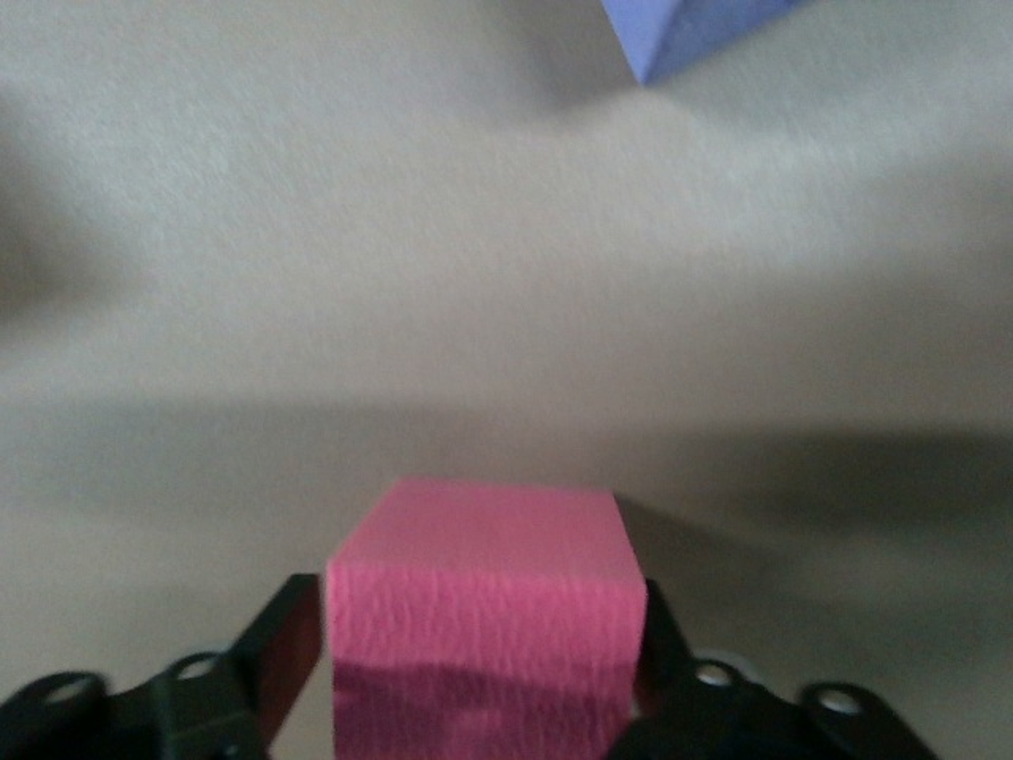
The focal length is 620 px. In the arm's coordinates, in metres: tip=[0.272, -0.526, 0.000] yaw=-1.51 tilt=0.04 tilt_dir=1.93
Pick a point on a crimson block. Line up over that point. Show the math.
Crimson block: pixel (483, 626)
Going straight down, the gripper lands at: (473, 618)
Offset right in the image ≈ 0.007 m
Offset up in the image ≈ 0.024 m
Image right, in the arm's axes = (cos(yaw), sin(yaw)) = (cos(-1.51), sin(-1.51)) = (0.061, -0.998)
Image up, in the arm's axes = (-sin(yaw), cos(yaw)) = (0.998, 0.061)
Move = offset right × image right + offset up × image up = 0.007 × (0.061, -0.998) + 0.024 × (0.998, 0.061) = (0.024, -0.006) m
Goal = tip + move = (0.272, -0.526) + (0.024, -0.006) = (0.296, -0.532) m
Distance to move = √(0.024² + (-0.006)²) = 0.025 m
Lined up already (within 0.02 m)? 0.025 ≥ 0.02, so no
